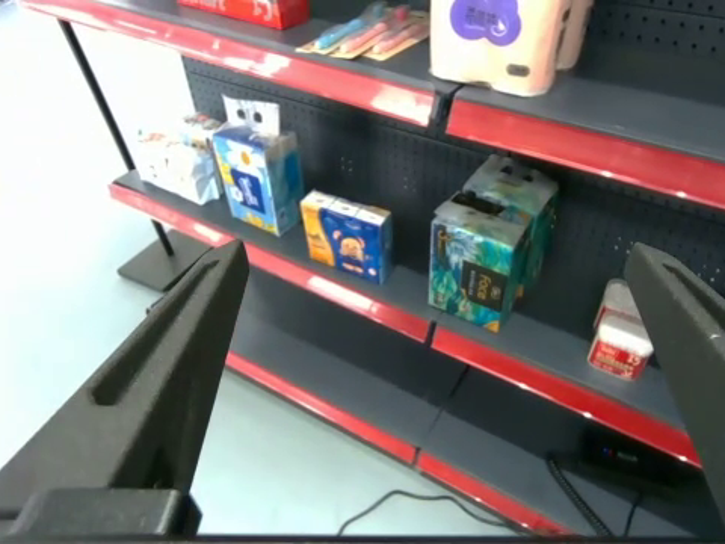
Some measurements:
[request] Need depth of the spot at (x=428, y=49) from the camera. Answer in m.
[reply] 0.660 m.
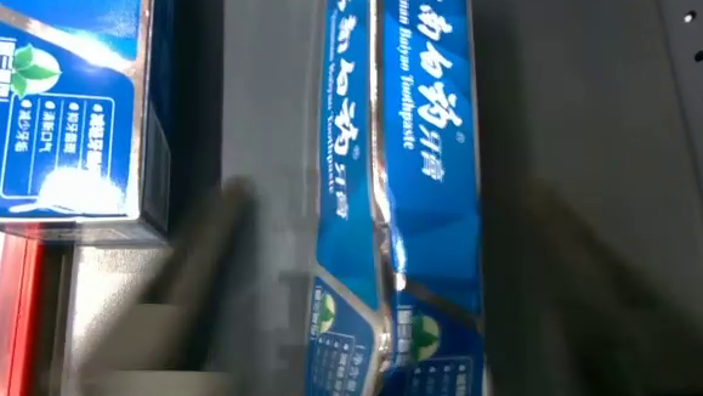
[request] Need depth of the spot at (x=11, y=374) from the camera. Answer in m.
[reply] 0.117 m.
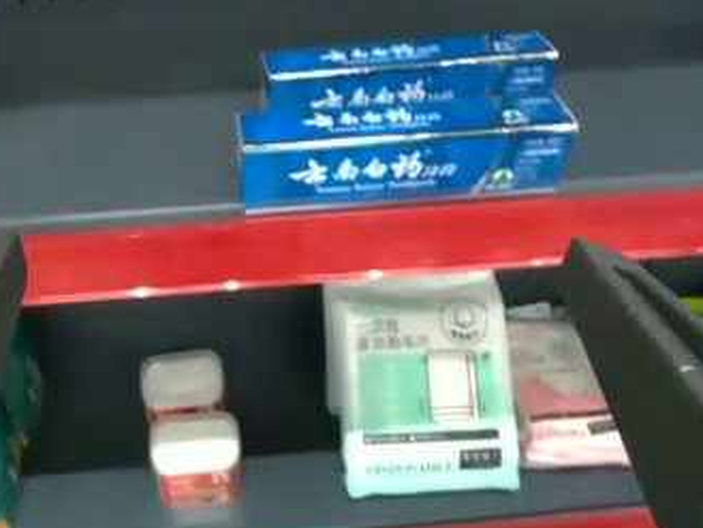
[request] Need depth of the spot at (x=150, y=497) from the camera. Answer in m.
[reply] 0.666 m.
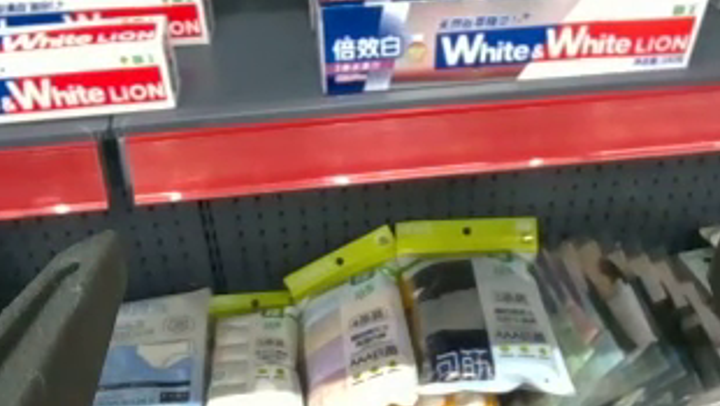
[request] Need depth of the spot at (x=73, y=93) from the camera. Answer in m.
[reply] 0.461 m.
